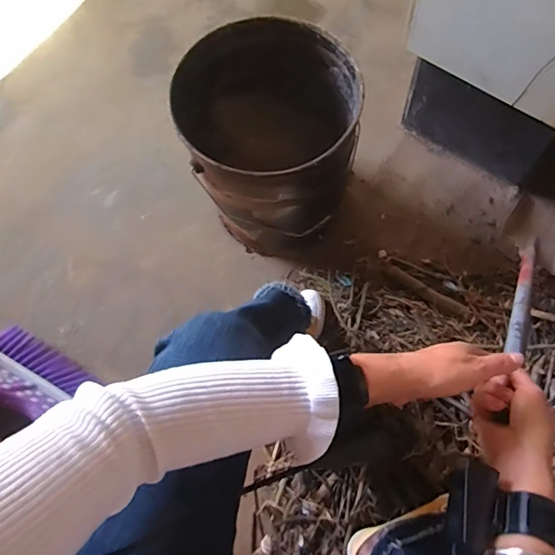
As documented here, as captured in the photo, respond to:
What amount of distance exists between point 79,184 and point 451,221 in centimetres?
89.2

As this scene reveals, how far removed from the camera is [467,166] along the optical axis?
3.386 feet

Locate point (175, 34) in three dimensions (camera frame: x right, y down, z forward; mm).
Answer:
(-262, -627, 1236)

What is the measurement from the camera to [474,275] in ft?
3.085

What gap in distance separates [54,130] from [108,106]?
15.8 centimetres

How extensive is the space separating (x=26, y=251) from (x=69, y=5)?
1070mm

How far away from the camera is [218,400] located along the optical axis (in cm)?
33.6

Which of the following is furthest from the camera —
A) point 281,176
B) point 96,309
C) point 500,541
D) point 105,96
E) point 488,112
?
point 105,96

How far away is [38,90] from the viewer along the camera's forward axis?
1278 millimetres

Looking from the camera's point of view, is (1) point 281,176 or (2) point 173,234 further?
(2) point 173,234

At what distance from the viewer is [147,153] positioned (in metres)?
1.147

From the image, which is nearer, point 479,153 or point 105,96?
point 479,153

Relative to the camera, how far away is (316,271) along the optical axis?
98.7 centimetres

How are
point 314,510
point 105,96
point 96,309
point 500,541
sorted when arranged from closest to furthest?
point 500,541 < point 314,510 < point 96,309 < point 105,96

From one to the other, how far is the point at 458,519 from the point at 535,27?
707 mm

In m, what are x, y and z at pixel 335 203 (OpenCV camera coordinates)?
(0.112, -0.139, 0.876)

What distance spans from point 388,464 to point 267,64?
732mm

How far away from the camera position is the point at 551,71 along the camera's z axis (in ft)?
2.266

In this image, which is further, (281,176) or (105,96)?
(105,96)

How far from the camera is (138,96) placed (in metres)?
1.206

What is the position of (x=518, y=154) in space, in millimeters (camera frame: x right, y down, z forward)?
(494, -253, 930)

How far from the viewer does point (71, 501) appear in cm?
26.5

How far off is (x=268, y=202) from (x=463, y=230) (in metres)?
0.468
